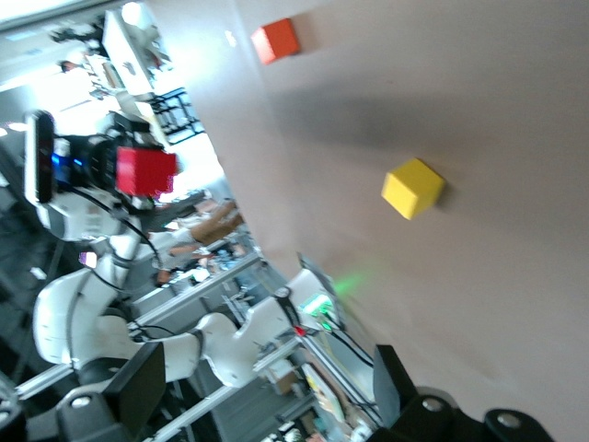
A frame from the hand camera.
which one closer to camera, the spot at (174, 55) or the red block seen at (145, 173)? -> red block seen at (145, 173)
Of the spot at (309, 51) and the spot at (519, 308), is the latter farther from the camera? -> No.
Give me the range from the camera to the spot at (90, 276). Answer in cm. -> 65.8
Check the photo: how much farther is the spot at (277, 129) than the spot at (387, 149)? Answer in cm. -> 30.5
